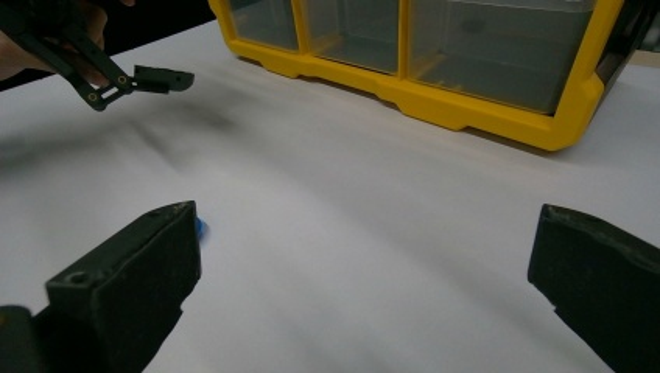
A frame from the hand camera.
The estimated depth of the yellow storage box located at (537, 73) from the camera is 214 mm.
